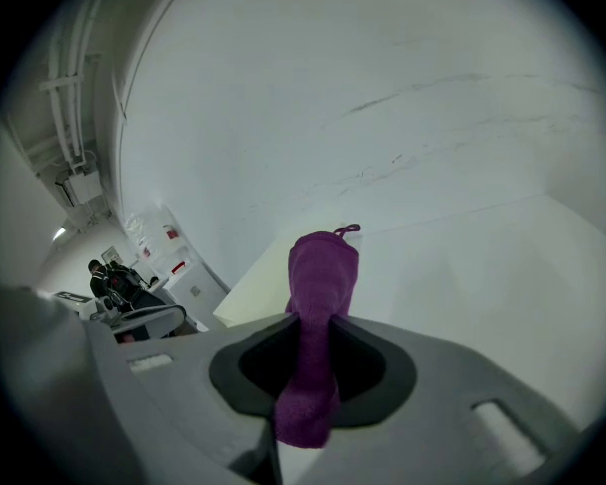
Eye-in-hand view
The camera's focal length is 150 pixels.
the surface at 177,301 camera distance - 79.8cm
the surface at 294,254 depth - 12.5cm
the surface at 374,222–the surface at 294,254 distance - 34.3cm
